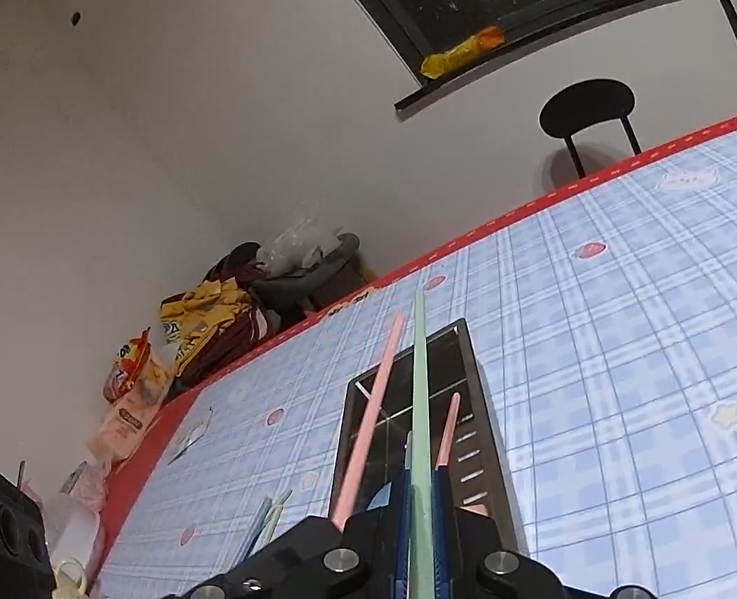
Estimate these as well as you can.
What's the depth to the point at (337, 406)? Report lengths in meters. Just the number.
0.380

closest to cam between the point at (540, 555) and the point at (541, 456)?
point at (540, 555)

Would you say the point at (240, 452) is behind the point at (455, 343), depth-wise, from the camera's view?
Yes

